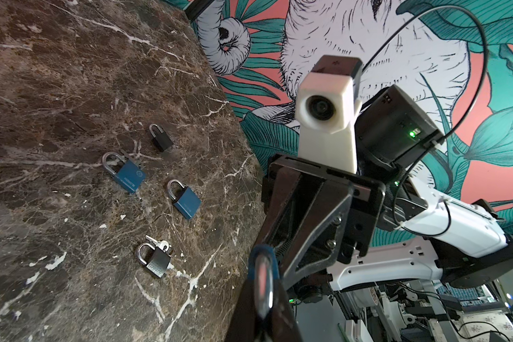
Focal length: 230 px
the big blue padlock at <129, 176> actual length (centimeters):
6.6
the dark grey padlock at <156, 264> camera range (centimeters):
33.0
the dark grey padlock at <156, 264> est. width (centimeters):
4.8
nearer the camera, the big blue padlock at <129, 176> or the small black padlock at <161, 140>:
big blue padlock
